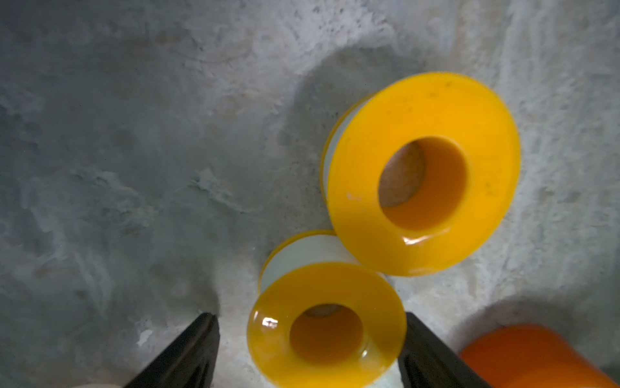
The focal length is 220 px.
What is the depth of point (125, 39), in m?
0.078
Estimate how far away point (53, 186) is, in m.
0.092
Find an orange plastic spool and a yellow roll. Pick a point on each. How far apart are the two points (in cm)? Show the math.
Orange plastic spool: at (521, 356), depth: about 9.8 cm
Yellow roll: at (336, 345), depth: about 8.9 cm
Offset across the image: about 8.6 cm
Depth offset = 9.8 - 8.9 = 0.9 cm
Distance = sqrt(offset across the image^2 + depth offset^2) = sqrt(8.6^2 + 0.9^2) = 8.6 cm
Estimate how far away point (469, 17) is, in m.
0.076
